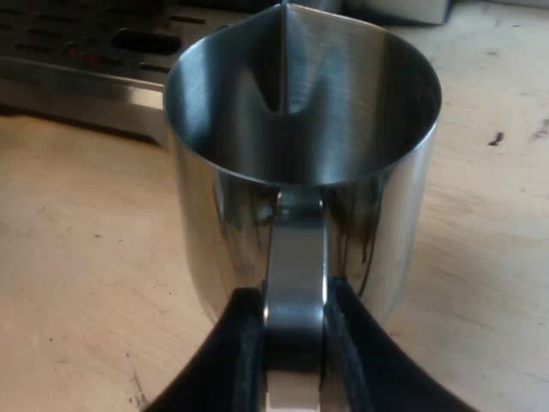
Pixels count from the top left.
depth check: the spot at (446, 378) vs the spot at (113, 328), which is farther
The spot at (113, 328).
Q: distance between the spot at (509, 101) and the wooden table at (77, 257) in millimetres?
Around 315 mm.
I want to know how far the wooden table at (77, 257) is from the camera. Give it in millimetres.
Around 358 mm.
depth from camera for the spot at (509, 101)
Give it in millimetres.
Around 366 mm.
Is the spot at (155, 85) less than 640 mm from the camera? (yes/no)
Yes.
